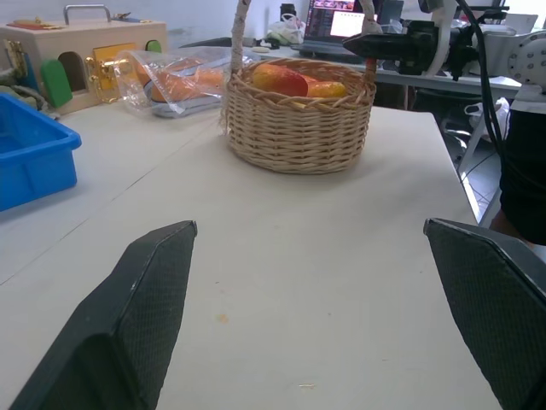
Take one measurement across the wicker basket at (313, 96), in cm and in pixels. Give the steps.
Real size ≈ 18.2 cm
Endpoints: (230, 79), (370, 108)
Apparent size = sqrt((370 - 230)^2 + (108 - 79)^2) = 143 px
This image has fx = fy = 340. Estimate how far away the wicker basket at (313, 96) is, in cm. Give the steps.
Distance from the camera = focal length * real size / apparent size = 340 * 18.2 / 143 = 43.3 cm
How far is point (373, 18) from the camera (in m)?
0.41
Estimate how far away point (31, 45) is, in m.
0.54
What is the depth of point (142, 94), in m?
0.64
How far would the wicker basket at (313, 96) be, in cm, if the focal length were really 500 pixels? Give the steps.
Distance from the camera = focal length * real size / apparent size = 500 * 18.2 / 143 = 63.6 cm
